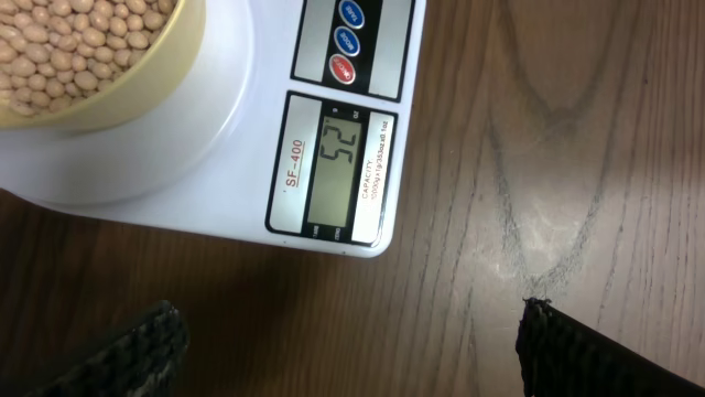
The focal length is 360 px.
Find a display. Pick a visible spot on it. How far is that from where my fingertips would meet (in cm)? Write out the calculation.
Where the fingertips would meet: at (351, 325), depth ~ 9.5 cm
Display: at (336, 161), depth ~ 17.5 cm
Forward = object depth - fingertip depth = 17.5 - 9.5 = 8.0 cm
Right of the fingertips ~ -0.8 cm
Down from the fingertips ~ -5.2 cm
Straight-line distance = sqrt(forward**2 + right**2 + down**2) = sqrt(8.0**2 + (-0.8)**2 + (-5.2)**2) = 9.6 cm
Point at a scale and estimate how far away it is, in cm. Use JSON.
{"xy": [260, 161], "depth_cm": 16.7}
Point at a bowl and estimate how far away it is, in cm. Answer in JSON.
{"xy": [138, 92], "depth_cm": 11.8}
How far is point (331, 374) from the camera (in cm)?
18.7
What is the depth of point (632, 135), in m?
0.21
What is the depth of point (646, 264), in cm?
20.5
